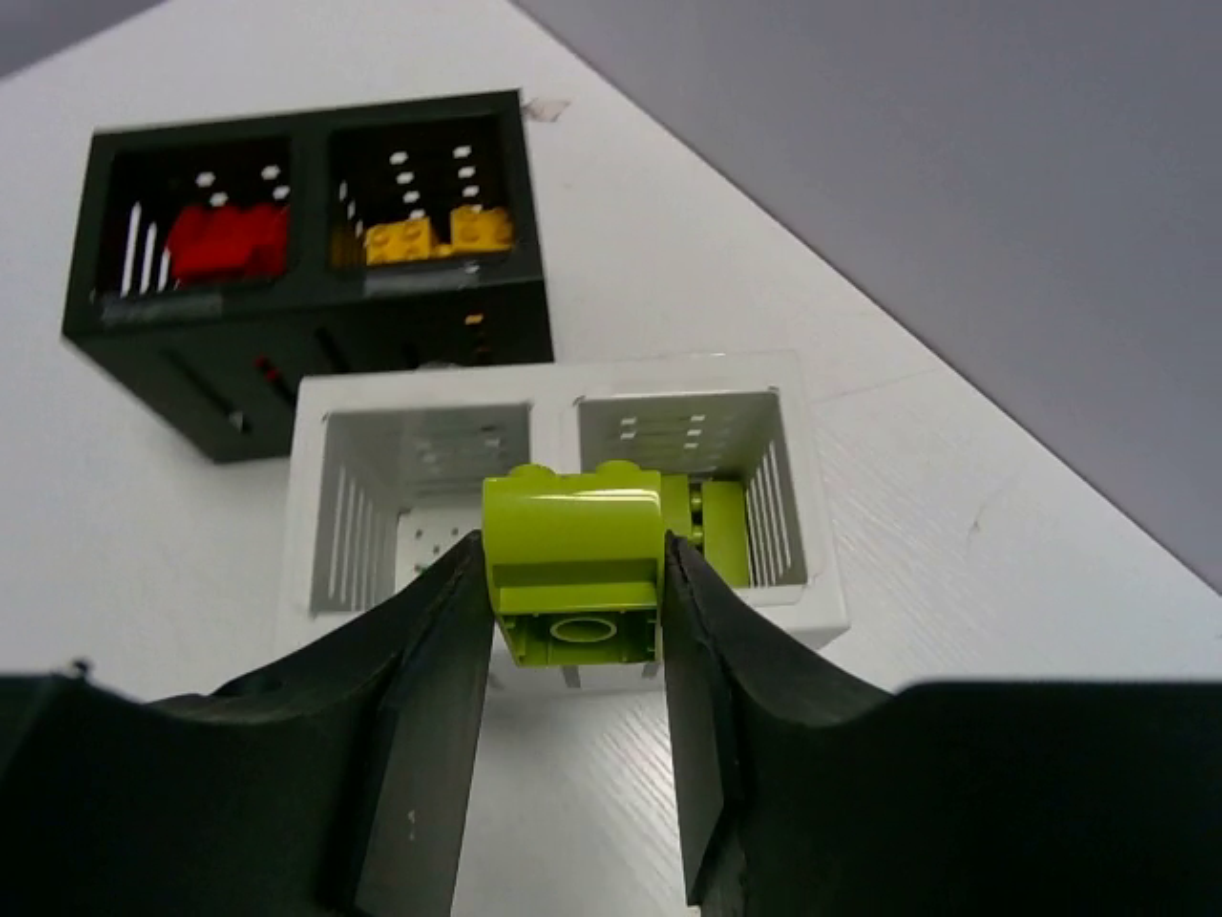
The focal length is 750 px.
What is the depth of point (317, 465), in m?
0.26
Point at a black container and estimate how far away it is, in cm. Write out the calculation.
Position in the image: (218, 354)
Endpoints: (65, 308), (539, 257)
Size in pixels = √((539 - 65)² + (308 - 257)²) = 477 px
Actual size ≈ 18.6 cm
Distance = focal length · actual size / size in pixels = 750 · 18.6 / 477 = 29.2 cm
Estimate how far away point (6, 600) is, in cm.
37.2
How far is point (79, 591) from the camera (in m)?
0.38
